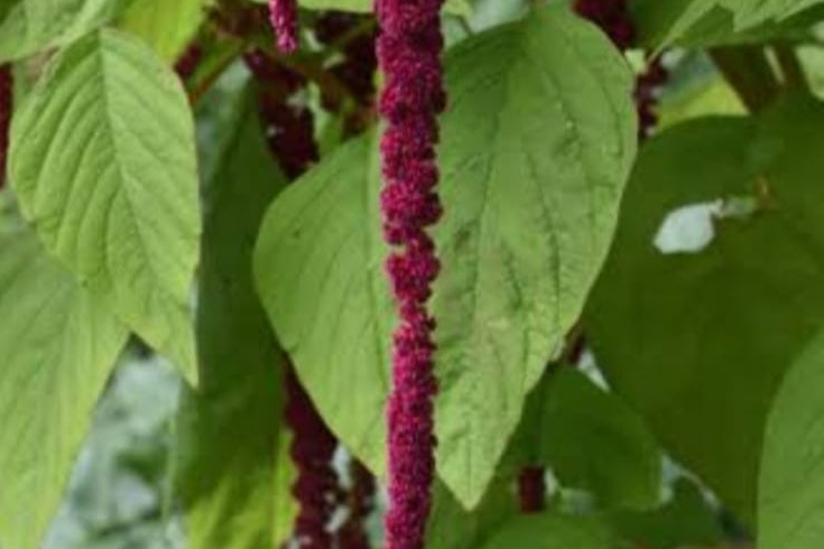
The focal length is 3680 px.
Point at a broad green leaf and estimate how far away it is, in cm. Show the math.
Position in the image: (522, 217)
Opposite edges: (465, 502), (563, 10)
Span in pixels = √((563 − 465)² + (502 − 10)²) = 502 px
Physical span ≈ 19.9 cm
Distance = focal length × physical span ÷ span in pixels = 3680 × 19.9 ÷ 502 = 145.9 cm
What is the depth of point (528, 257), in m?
1.45
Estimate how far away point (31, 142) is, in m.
1.55
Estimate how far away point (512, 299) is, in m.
1.45
